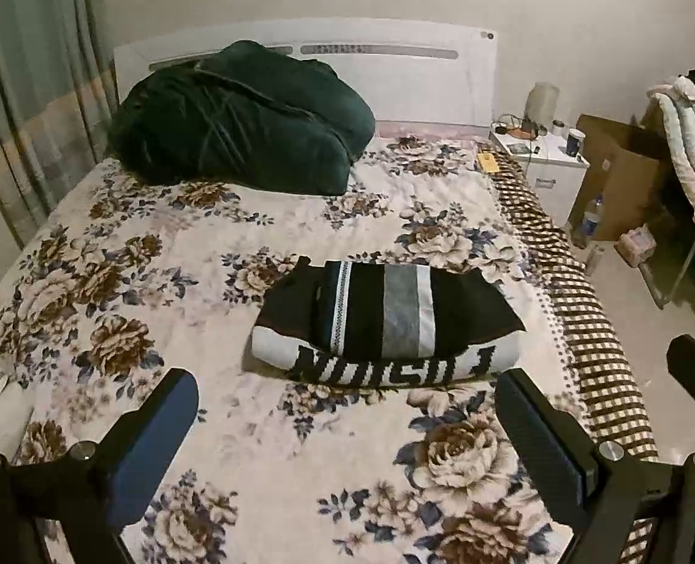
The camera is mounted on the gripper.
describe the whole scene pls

A bedroom seen from a gripper camera, with a bed covered in a floral spread and a white headboard against the wall. A dark green bundle sits at the head of the bed and a folded black, grey and white item lies in the middle. To the right are a white nightstand with small items on it, a cardboard box and a bottle, and there's a curtain on the left.

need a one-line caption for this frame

A gripper's two jaws reach over a flower-patterned bed with a folded black, grey and white cloth item in the middle.

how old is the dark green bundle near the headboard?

Can't tell its age from a photo.

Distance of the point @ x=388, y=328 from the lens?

0.82 m.

